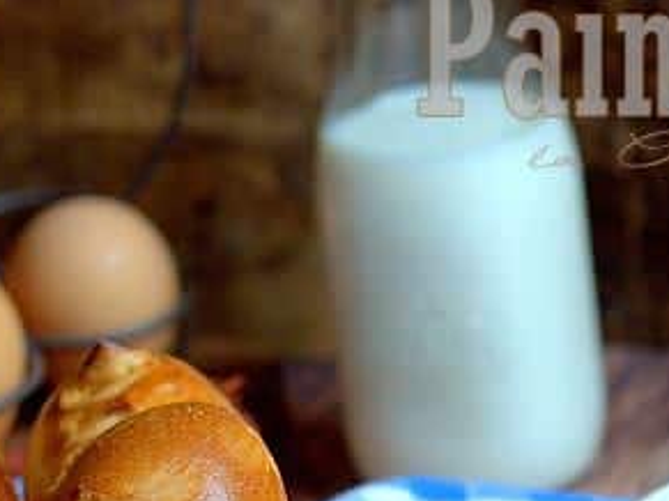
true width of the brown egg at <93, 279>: 5 centimetres
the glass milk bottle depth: 99 centimetres
